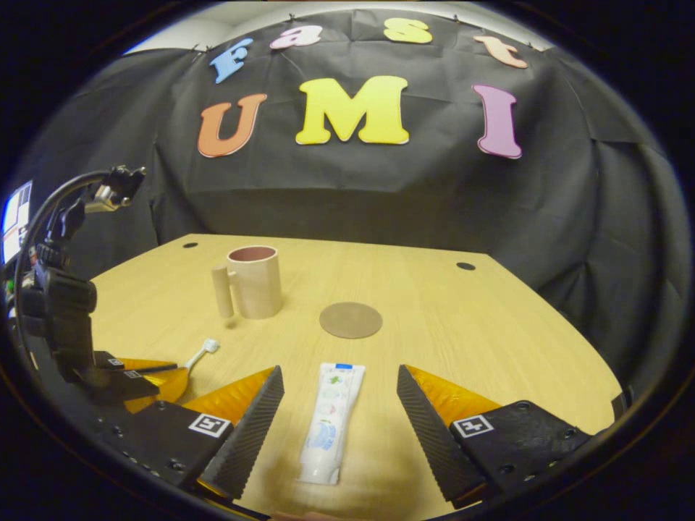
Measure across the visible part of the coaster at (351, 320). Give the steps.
Real span: about 9.2 cm
Edges: (319, 320), (382, 320)
Span in the image = 382 - 319 = 63 px
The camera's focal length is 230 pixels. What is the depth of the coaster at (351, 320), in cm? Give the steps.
Depth = focal length * real span / span in the image = 230 * 9.2 / 63 = 33.6 cm
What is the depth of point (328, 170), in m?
0.65
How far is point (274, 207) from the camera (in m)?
0.70
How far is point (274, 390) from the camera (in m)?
0.12
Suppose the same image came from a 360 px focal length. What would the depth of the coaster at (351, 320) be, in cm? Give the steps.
Depth = focal length * real span / span in the image = 360 * 9.2 / 63 = 52.6 cm
